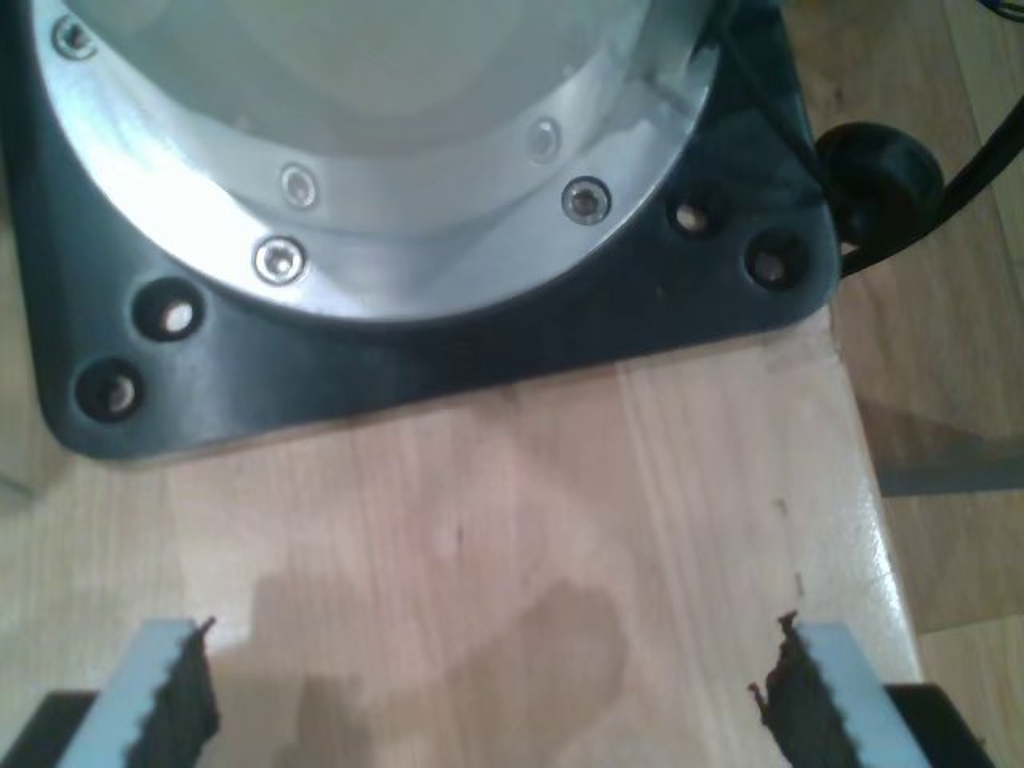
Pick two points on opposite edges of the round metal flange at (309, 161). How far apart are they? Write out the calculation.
Real span ≈ 10.2 cm
Opposite edges: (80, 161), (676, 161)
Apparent span = 676 − 80 = 596 px
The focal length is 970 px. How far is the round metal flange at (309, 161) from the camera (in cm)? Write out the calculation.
Depth = focal length × real span ÷ apparent span = 970 × 10.2 ÷ 596 = 16.6 cm
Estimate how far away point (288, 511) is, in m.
0.18
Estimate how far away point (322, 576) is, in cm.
17.6
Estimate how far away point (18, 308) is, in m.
0.18
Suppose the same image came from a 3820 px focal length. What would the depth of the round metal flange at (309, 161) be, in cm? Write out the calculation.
Depth = focal length × real span ÷ apparent span = 3820 × 10.2 ÷ 596 = 65.4 cm
